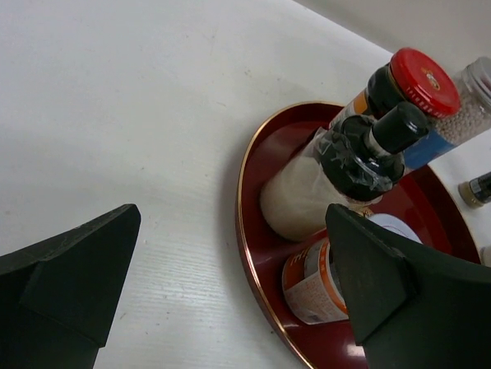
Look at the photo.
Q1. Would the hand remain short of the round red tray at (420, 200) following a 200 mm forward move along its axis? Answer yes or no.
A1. no

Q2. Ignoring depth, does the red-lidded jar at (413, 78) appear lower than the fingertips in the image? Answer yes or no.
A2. No.

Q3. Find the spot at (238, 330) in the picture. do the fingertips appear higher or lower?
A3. In the picture, the fingertips appear higher than the spot at (238, 330).

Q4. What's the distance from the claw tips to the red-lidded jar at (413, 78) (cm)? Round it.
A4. The gap between the jaw tips and the red-lidded jar at (413, 78) is about 18 cm.

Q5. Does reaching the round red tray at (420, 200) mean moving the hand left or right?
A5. The round red tray at (420, 200) lies to the gripper's right.

